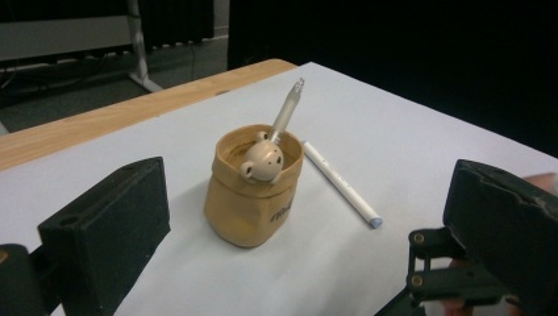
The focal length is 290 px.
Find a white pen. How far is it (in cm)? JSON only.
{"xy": [365, 210], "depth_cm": 29.1}
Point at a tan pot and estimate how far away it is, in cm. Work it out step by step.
Pixel: (246, 210)
Edge pixels: (212, 175), (293, 195)
Span in the image = sqrt((293 - 212)^2 + (195 - 175)^2) = 83 px
True span ≈ 6.9 cm
Depth = focal length * true span / span in the image = 290 * 6.9 / 83 = 24.1 cm
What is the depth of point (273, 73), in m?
0.63
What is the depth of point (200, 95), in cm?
49.5
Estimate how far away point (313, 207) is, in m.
0.30
